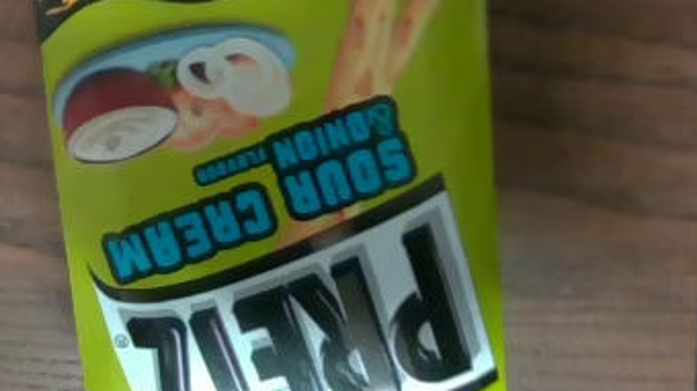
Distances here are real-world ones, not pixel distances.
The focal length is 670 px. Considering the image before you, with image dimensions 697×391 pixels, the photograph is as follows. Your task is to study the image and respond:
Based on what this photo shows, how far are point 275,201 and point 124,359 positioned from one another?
38mm

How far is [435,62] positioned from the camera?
0.111 meters

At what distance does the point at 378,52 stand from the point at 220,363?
0.058 m

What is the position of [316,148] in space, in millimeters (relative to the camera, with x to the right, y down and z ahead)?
(-5, -7, 108)

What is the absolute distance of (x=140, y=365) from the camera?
0.362 ft

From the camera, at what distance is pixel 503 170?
0.145m

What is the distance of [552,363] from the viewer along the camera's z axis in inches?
5.88

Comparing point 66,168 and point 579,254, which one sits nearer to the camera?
point 66,168

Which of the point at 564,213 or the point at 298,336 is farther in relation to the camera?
the point at 564,213

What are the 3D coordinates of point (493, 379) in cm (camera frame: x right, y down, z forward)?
(2.6, 3.3, 12.0)

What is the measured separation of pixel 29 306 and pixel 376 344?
0.079 metres

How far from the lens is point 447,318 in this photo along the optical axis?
11.6cm

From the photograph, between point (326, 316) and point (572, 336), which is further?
point (572, 336)

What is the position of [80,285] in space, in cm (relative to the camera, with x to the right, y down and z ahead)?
(-4.6, 1.6, 11.1)

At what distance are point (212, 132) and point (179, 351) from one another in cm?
3.7

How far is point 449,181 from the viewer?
0.370ft

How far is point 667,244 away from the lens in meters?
0.149

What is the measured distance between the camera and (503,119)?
14.4cm

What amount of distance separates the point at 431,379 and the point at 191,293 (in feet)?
0.146

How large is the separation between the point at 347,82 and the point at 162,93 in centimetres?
2.9

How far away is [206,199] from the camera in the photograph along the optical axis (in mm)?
107
